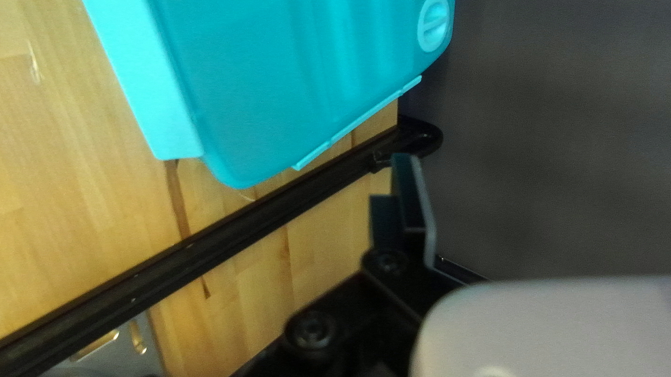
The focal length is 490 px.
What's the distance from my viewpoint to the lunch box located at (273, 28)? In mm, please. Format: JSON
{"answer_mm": 238}
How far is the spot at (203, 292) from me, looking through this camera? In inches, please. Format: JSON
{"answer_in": 14.6}
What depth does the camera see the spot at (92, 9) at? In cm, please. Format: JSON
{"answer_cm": 18.8}
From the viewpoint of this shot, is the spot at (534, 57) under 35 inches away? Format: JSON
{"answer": true}
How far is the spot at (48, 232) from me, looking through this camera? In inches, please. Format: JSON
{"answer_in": 10.6}
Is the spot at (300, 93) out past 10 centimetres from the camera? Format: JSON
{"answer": true}
